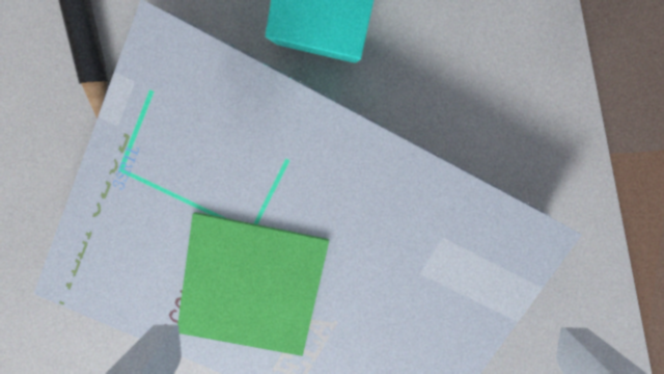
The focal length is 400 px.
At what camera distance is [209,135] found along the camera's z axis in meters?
0.146

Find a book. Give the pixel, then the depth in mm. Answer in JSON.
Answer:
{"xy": [301, 169], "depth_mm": 149}

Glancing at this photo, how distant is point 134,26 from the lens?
0.446 feet

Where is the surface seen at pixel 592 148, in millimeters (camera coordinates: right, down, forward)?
(112, -17, 171)

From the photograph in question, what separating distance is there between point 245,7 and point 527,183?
0.140 m

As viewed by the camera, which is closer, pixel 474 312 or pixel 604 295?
pixel 474 312

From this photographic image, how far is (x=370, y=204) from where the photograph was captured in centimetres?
15.3

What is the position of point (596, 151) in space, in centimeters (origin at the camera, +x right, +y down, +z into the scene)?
(11.4, -1.5, 17.2)

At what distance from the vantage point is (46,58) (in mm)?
161

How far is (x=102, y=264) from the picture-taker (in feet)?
0.521

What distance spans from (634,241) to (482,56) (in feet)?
0.373

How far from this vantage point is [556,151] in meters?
0.172

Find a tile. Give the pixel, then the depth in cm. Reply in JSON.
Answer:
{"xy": [250, 284], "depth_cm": 15.9}

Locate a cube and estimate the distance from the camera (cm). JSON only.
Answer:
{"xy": [321, 26], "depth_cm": 12.8}

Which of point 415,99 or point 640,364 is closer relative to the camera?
point 415,99

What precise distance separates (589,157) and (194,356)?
7.51 inches

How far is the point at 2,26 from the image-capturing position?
15.8cm

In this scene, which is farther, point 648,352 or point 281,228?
point 648,352

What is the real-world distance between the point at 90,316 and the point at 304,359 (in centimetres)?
9.1

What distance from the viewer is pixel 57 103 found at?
0.545 ft
